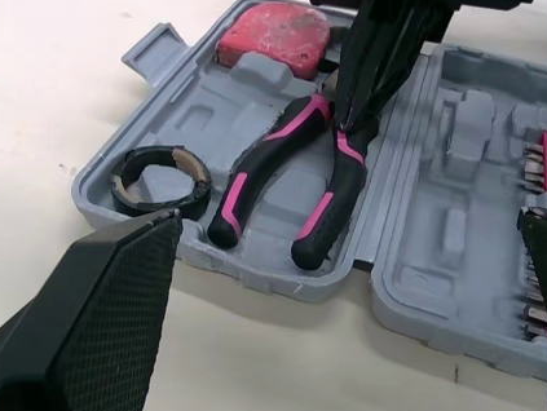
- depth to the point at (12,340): 6.2 cm
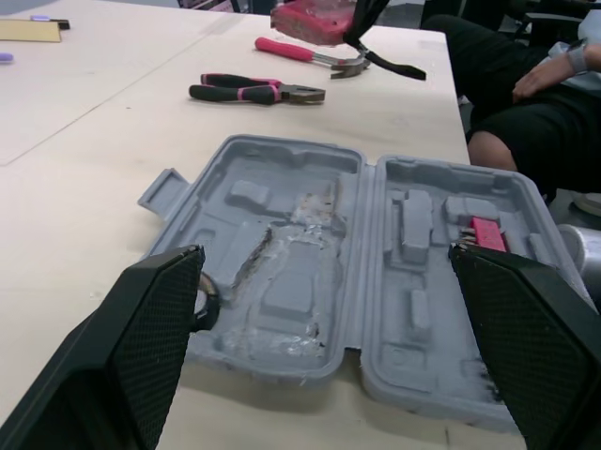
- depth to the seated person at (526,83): 87.4 cm
